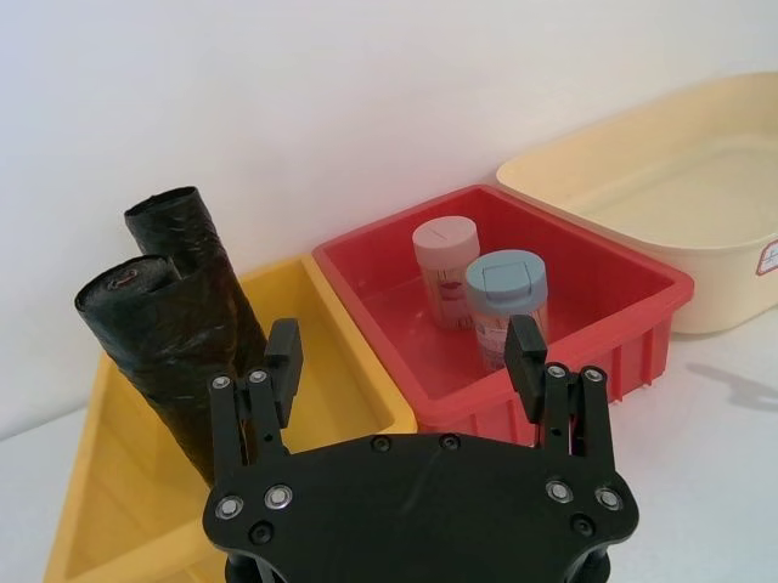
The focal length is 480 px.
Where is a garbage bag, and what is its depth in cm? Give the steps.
Position in the image: (156, 352)
Opposite edges: (140, 391), (237, 318)
Size in the image = sqrt((237 - 140)^2 + (391 - 318)^2) = 121 px
True size: about 5.9 cm
Depth = focal length * true size / size in the image = 480 * 5.9 / 121 = 23.4 cm
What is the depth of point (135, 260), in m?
0.243
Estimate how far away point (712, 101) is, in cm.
57.4
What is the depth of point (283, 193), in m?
0.407
